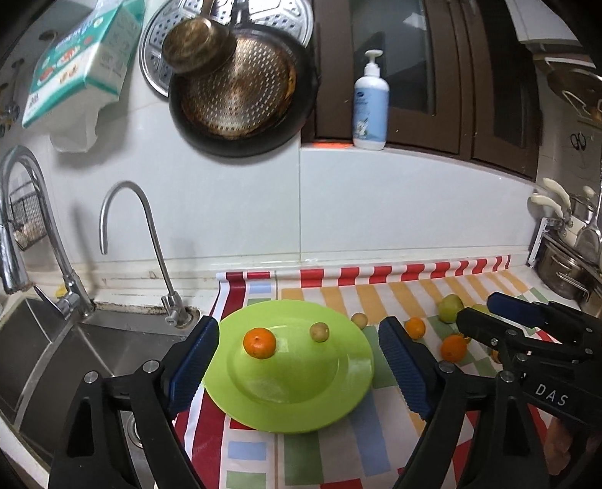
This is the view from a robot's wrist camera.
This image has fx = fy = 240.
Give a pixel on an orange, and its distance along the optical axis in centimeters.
259,343, 27 centimeters
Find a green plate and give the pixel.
321,408
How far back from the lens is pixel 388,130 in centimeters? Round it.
41 centimeters
